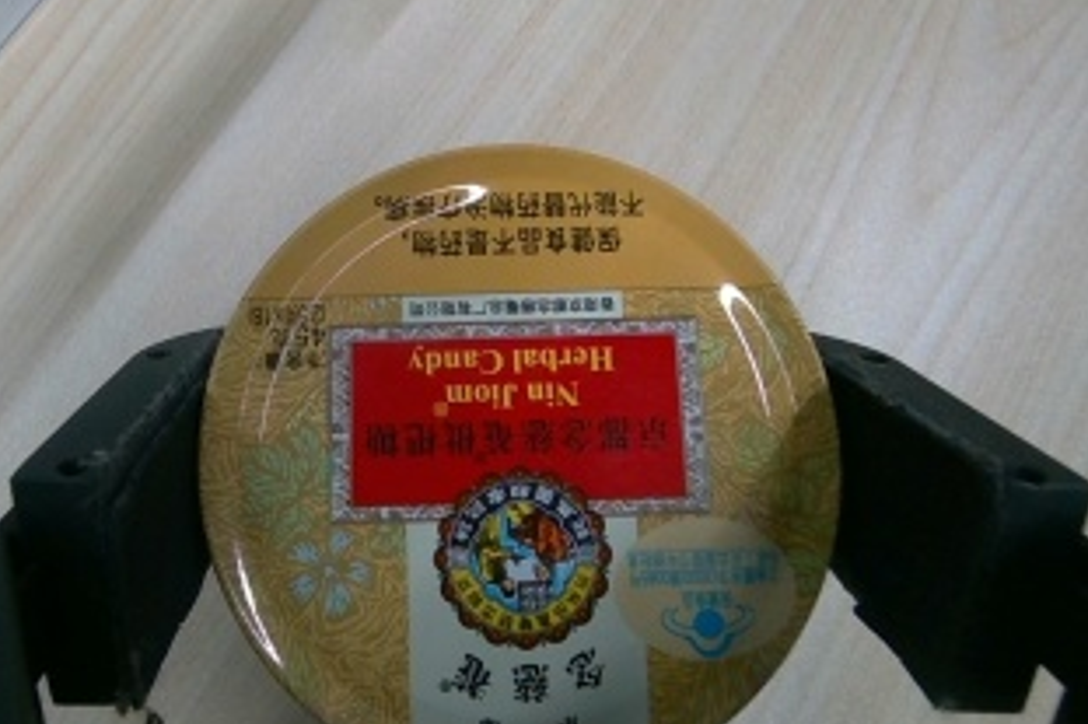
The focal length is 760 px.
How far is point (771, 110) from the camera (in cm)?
14.8
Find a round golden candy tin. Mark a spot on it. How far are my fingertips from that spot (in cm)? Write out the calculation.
Where the fingertips would meet: pixel (502, 379), depth ≈ 11.4 cm
Round golden candy tin: pixel (523, 445), depth ≈ 7.6 cm
Forward = object depth − fingertip depth = 7.6 − 11.4 = -3.8 cm
Right of the fingertips ≈ -0.1 cm
Down from the fingertips ≈ 0.4 cm
Total distance = √(forward² + right² + down²) = √((-3.8)² + (-0.1)² + 0.4²) = 3.8 cm
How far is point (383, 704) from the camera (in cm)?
7.2
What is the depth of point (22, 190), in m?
0.140
